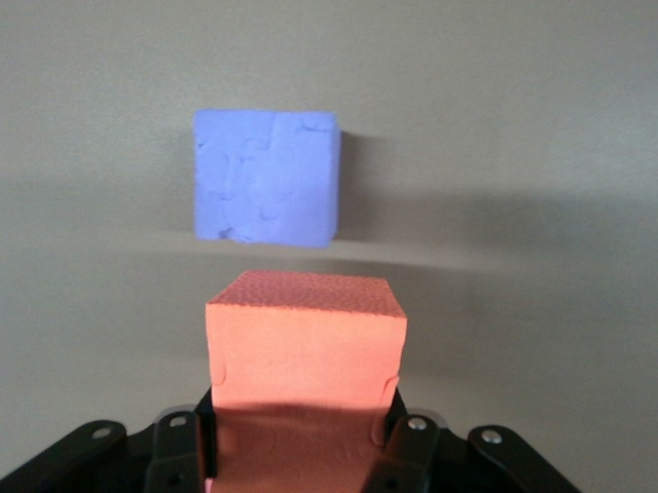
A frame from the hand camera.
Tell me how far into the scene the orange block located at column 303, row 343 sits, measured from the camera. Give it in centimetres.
11.5 cm

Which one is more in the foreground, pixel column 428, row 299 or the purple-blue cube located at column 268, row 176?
the purple-blue cube located at column 268, row 176

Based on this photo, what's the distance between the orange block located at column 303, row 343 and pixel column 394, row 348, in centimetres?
2.6 cm

